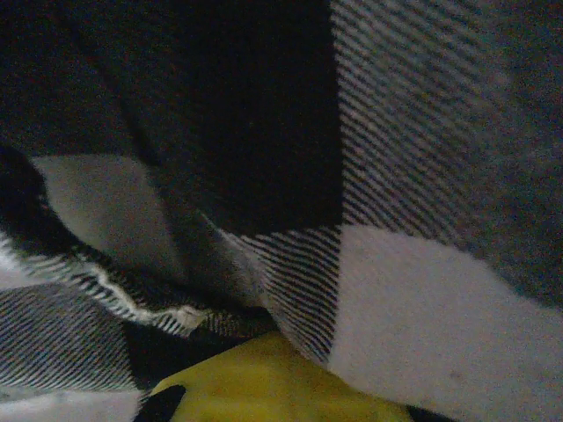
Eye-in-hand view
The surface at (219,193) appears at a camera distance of 0.06 metres.
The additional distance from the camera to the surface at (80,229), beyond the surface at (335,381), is 0.03 metres.
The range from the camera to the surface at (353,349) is 0.06 metres.
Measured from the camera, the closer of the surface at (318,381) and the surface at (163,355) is the surface at (318,381).
